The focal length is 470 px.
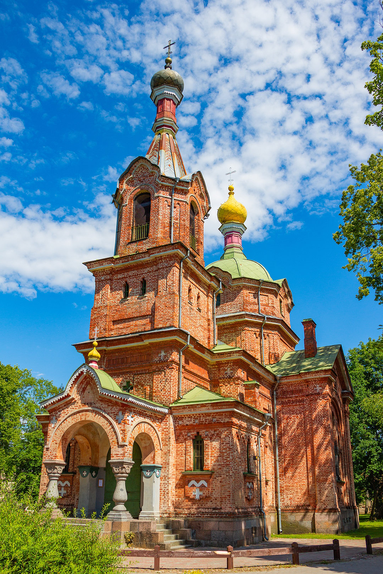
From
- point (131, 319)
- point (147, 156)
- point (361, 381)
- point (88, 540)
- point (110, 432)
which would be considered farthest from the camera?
point (361, 381)

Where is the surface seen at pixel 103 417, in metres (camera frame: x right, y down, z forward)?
(-2.58, 3.83, 13.91)

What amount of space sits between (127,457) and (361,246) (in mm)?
9967

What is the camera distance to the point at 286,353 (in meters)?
24.5

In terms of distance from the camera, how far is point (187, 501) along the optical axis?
14.7 metres

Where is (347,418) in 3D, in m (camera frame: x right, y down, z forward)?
(8.03, 6.79, 24.45)

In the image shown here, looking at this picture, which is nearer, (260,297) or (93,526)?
(93,526)

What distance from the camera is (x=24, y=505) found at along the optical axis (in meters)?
7.71

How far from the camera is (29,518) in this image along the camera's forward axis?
7145mm

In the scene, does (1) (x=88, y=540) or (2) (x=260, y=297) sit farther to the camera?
(2) (x=260, y=297)

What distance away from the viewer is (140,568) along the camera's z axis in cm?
1017

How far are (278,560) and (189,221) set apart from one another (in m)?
12.7

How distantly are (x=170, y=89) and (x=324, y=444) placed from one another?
17.2 metres

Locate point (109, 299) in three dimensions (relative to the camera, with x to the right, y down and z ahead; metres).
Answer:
(-3.21, 0.51, 18.50)

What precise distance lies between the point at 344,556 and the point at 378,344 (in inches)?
260

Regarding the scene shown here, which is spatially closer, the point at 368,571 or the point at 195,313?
the point at 368,571

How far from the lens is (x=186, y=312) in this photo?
17719mm

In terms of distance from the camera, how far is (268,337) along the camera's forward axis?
24719 mm

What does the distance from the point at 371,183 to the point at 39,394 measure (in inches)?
1051

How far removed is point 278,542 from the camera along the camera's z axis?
52.6ft

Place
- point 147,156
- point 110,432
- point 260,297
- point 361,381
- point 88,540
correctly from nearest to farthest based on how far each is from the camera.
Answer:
point 88,540
point 110,432
point 147,156
point 260,297
point 361,381

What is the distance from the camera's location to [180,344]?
648 inches

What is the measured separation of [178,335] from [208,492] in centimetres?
501
